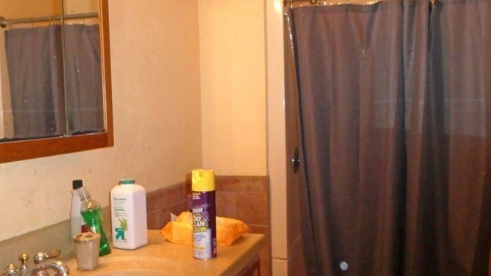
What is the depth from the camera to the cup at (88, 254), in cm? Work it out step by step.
Edge pixels: (86, 232), (86, 271)
Real size across the line of sight ≈ 10.6 cm
Size in pixels = 271 - 232 = 39 px
Focal length ≈ 530 px
Depth = focal length × real size / size in pixels = 530 × 10.6 / 39 = 144.1 cm
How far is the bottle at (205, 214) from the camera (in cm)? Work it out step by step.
Edge pixels: (202, 169), (205, 259)
Real size across the line of sight ≈ 25.7 cm
Size in pixels = √((205 - 202)² + (259 - 169)²) = 90 px
Depth = focal length × real size / size in pixels = 530 × 25.7 / 90 = 151.3 cm
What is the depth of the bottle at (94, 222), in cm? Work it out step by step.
Edge pixels: (83, 187), (99, 256)
Real size across the line of sight ≈ 21.0 cm
Size in pixels = √((99 - 83)² + (256 - 187)²) = 71 px
Depth = focal length × real size / size in pixels = 530 × 21.0 / 71 = 156.8 cm
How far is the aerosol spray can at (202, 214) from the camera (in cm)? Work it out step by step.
Edge pixels: (202, 168), (205, 259)
Real size across the line of sight ≈ 25.8 cm
Size in pixels = √((205 - 202)² + (259 - 168)²) = 91 px
Depth = focal length × real size / size in pixels = 530 × 25.8 / 91 = 150.3 cm
